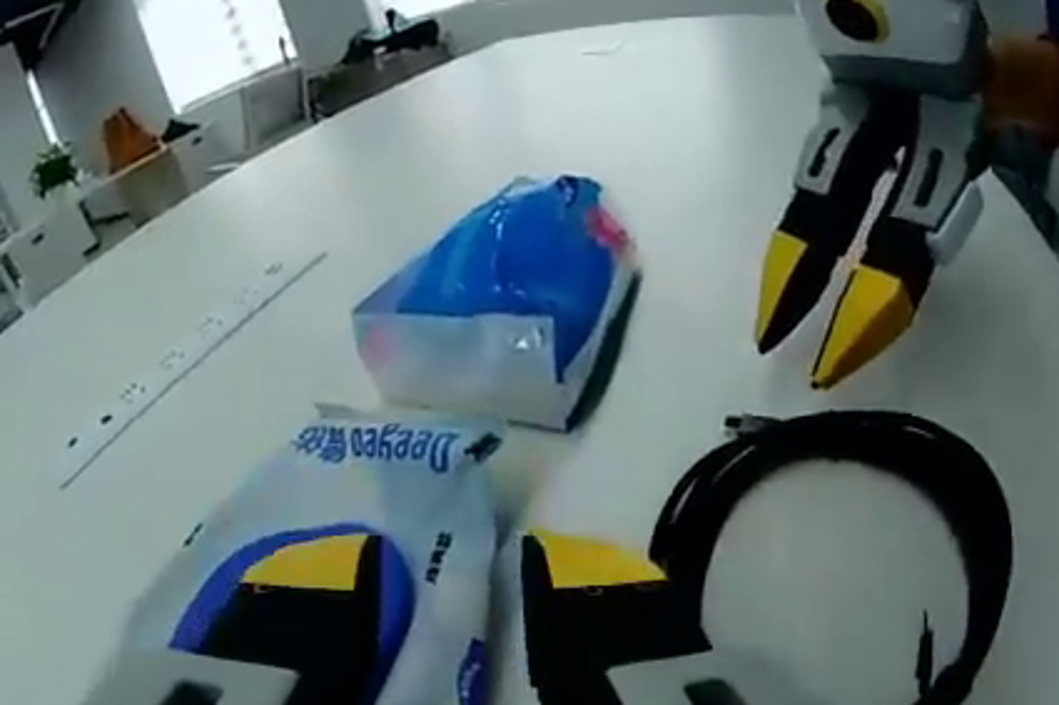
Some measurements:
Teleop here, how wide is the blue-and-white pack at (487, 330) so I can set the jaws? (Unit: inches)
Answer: 3.5
